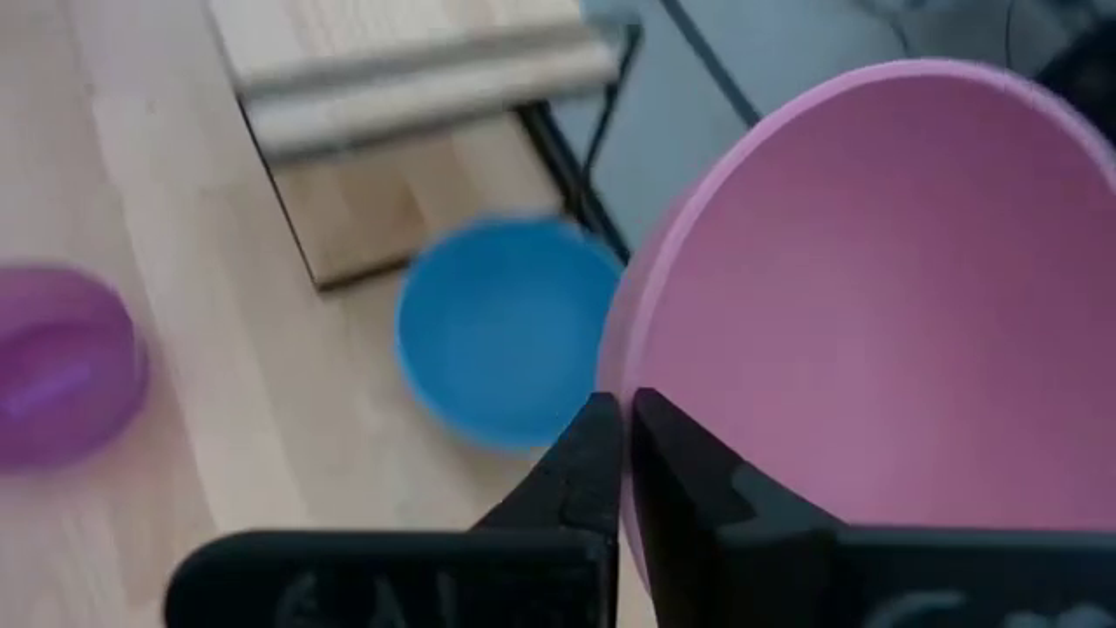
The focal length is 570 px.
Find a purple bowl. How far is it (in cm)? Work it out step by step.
Location: (72, 346)
Edge pixels: (74, 271), (74, 459)
Span in the image = 459 − 271 = 188 px
Physical span ≈ 10.8 cm
Distance from the camera = focal length × physical span / span in the image = 570 × 10.8 / 188 = 32.7 cm
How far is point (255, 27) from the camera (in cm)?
28.1
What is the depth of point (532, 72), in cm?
30.5
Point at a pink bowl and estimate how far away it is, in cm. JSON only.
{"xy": [865, 306], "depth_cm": 15.7}
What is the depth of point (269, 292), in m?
0.38
